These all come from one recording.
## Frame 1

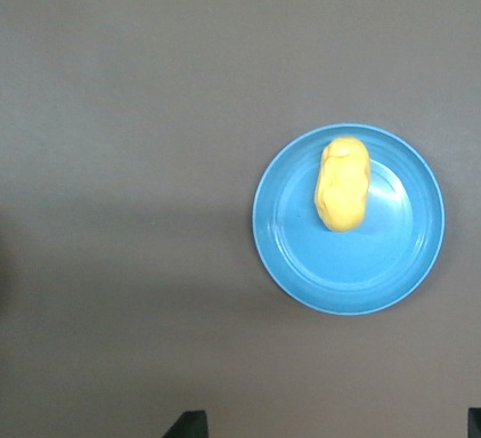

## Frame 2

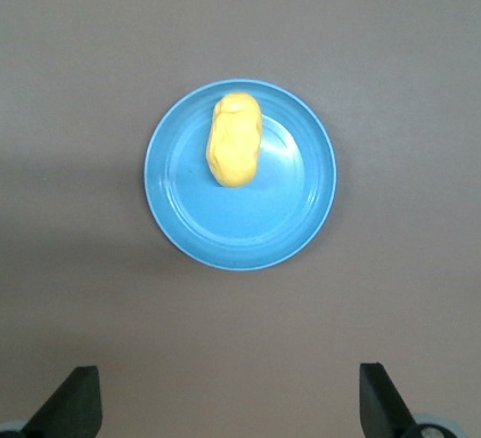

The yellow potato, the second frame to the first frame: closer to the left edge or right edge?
right edge
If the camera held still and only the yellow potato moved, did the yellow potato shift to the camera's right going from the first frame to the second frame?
no
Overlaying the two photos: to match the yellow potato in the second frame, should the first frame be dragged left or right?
left
